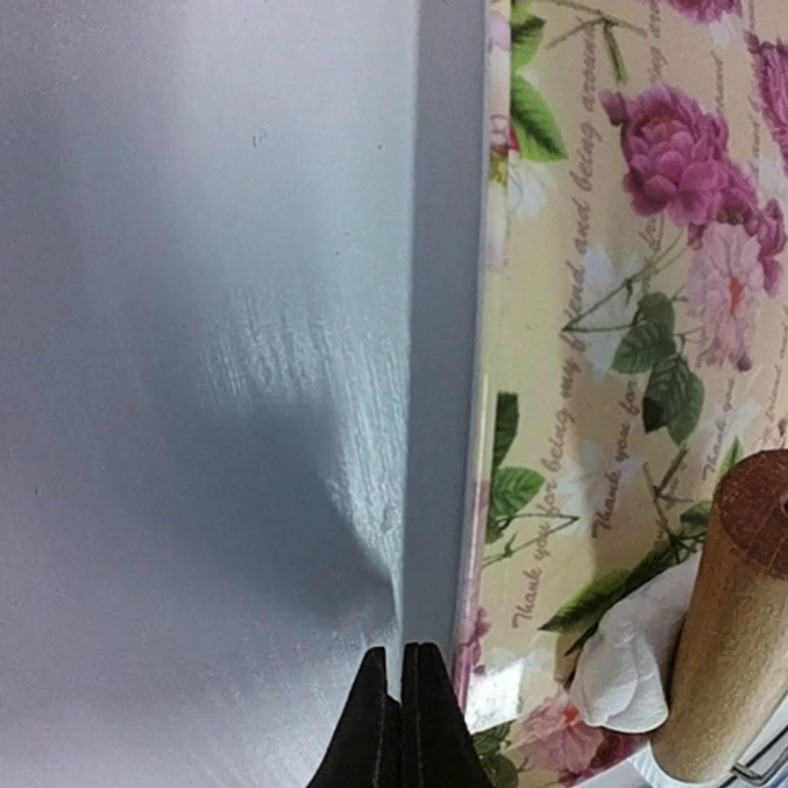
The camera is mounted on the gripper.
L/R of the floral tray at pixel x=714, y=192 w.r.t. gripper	right
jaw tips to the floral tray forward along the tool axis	0.049 m
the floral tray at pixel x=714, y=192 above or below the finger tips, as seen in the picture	above
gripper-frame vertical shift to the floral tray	up 0.080 m
